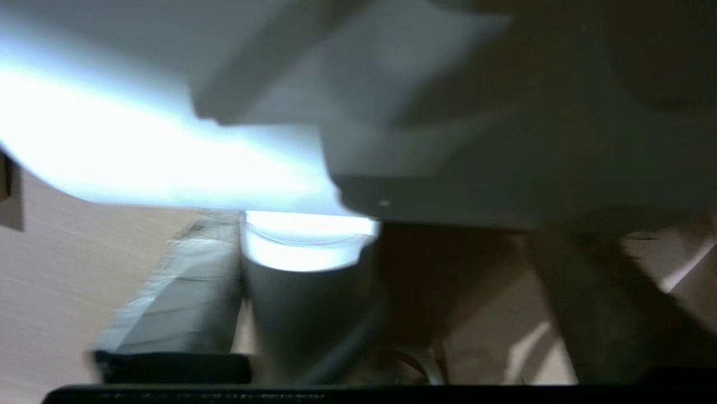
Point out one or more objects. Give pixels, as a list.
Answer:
- hair dryer (167, 141)

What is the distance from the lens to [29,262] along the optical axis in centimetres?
43.1
